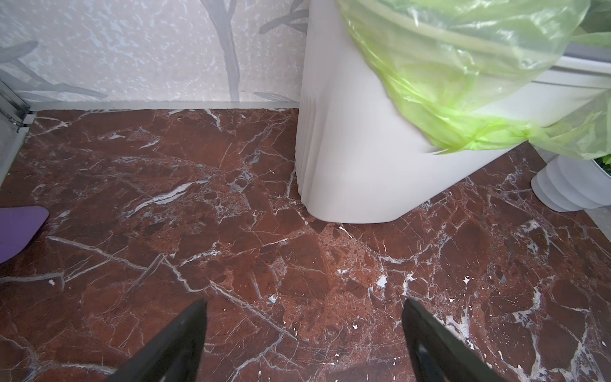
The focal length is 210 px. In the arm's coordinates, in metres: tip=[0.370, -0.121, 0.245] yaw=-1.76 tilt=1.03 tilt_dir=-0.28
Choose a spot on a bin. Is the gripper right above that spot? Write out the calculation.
Bin: pixel (347, 148)
Going straight down, the gripper lands at: (275, 327)
Error right in the picture: about 0.047 m
Error up in the picture: about 0.126 m
Picture right, in the arm's axes = (cos(yaw), sin(yaw)) = (cos(-1.76), sin(-1.76)) = (-0.188, -0.982)
Picture up, in the arm's axes = (-sin(yaw), cos(yaw)) = (0.982, -0.188)
Move = error right * picture right + error up * picture up = 0.047 * (-0.188, -0.982) + 0.126 * (0.982, -0.188) = (0.115, -0.070) m
Target = tip + move = (0.370, -0.121) + (0.115, -0.070) = (0.485, -0.191) m
Length of the move = sqrt(0.115^2 + (-0.070)^2) = 0.135 m
Lined up (within 0.02 m)? 0.135 >= 0.02, so no
